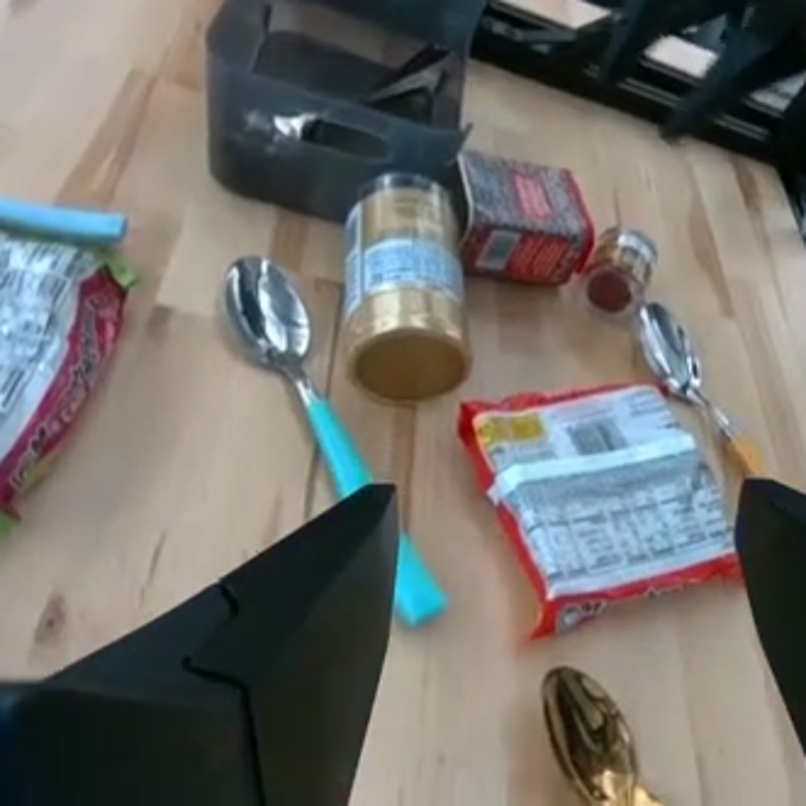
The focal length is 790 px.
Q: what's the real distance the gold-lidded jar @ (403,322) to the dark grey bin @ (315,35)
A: around 30.5 cm
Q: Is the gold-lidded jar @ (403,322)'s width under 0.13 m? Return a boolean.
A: true
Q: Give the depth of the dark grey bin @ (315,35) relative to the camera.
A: around 54.9 cm
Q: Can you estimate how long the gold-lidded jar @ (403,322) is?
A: around 11.8 cm
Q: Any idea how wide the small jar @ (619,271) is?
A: around 3.9 cm
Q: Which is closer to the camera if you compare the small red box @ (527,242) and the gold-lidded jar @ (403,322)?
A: the gold-lidded jar
